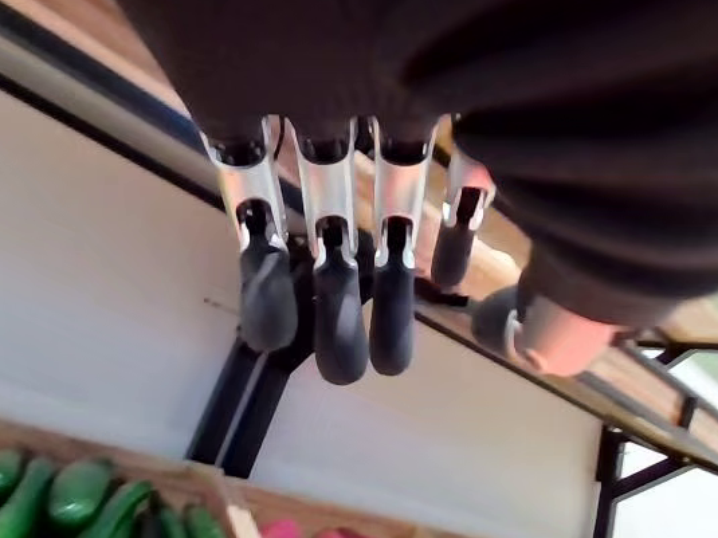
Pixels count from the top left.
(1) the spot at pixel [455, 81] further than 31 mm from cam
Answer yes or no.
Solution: Yes.
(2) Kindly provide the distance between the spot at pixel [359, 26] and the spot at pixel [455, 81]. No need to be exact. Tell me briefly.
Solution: About 19 mm apart.
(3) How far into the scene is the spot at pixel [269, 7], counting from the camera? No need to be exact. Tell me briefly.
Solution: I'd estimate 67 mm.
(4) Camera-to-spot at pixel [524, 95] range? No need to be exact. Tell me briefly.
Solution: About 72 mm.
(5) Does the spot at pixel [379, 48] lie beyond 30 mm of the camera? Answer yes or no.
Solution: Yes.
